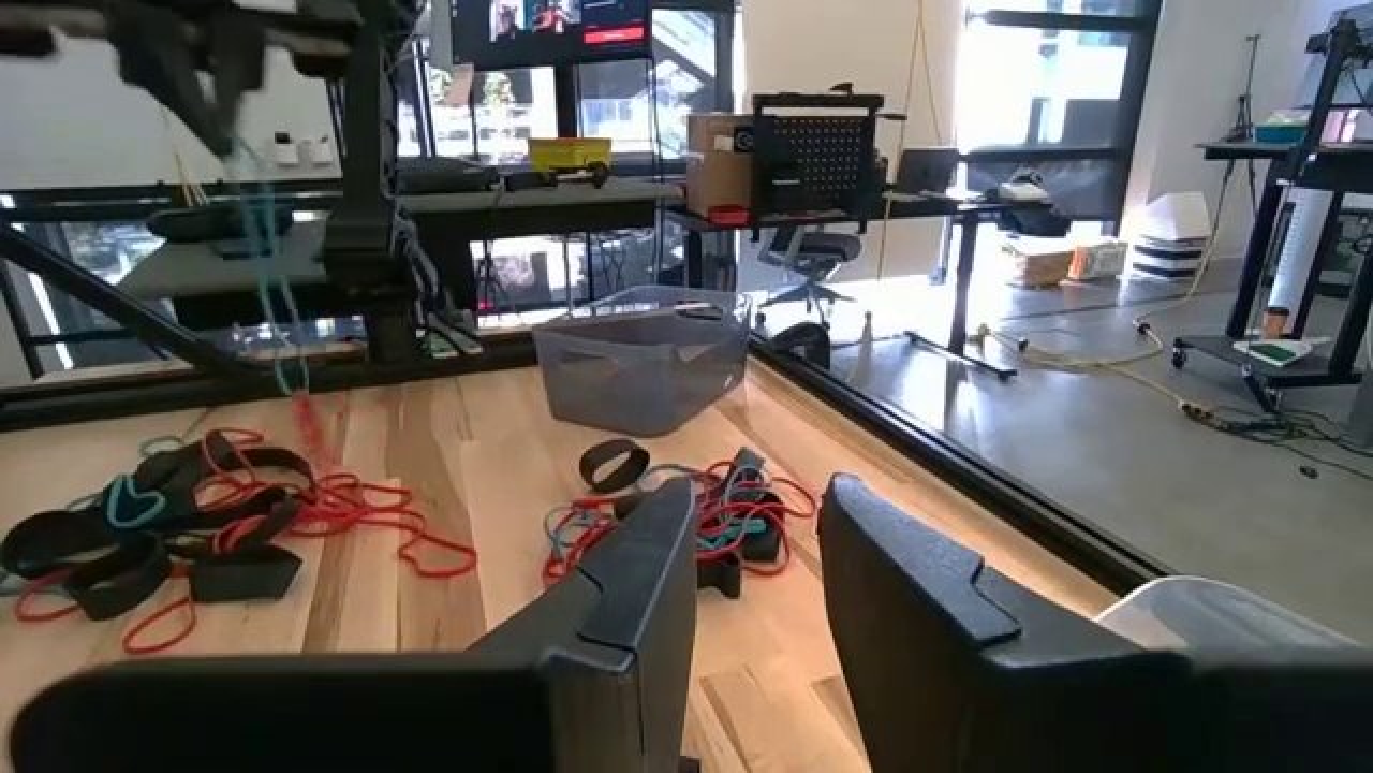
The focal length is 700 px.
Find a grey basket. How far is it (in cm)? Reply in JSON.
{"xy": [640, 355], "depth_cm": 54.5}
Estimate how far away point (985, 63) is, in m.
4.24
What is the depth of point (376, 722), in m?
0.04
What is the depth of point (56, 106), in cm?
247.1
